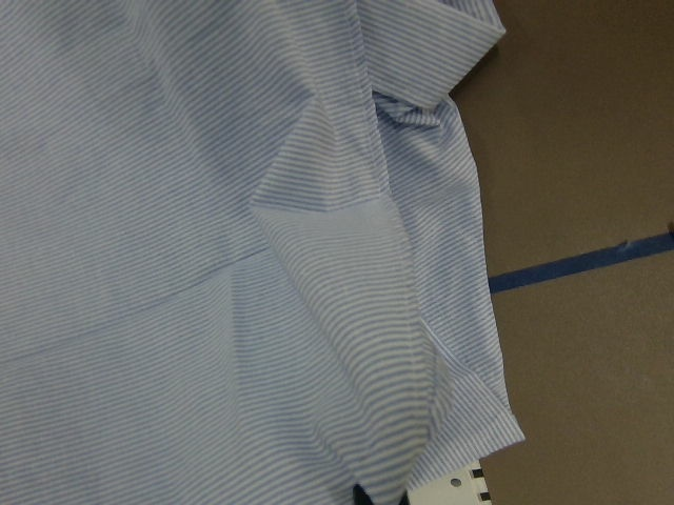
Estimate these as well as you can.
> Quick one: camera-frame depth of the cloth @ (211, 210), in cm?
25.0 cm
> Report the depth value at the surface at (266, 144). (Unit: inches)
8.8 in
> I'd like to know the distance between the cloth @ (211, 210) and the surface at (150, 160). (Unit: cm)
4.4 cm
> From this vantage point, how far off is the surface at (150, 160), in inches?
10.1 in
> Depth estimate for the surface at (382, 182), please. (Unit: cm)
21.7 cm
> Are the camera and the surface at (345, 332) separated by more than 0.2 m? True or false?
False
